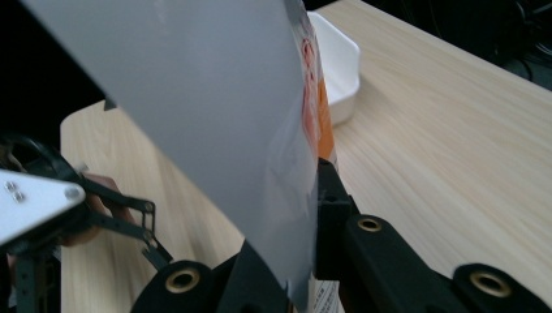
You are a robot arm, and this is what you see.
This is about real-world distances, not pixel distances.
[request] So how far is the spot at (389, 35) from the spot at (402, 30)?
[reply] 26 mm
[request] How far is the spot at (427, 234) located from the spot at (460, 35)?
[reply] 1250 mm
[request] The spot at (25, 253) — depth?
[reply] 182 mm
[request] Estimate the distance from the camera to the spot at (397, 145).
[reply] 335 mm
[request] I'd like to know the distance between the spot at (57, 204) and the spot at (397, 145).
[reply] 326 mm
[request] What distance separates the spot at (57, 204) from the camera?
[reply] 177 mm
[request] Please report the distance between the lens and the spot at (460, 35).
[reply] 1178 mm
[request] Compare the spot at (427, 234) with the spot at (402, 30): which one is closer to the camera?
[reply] The spot at (427, 234)
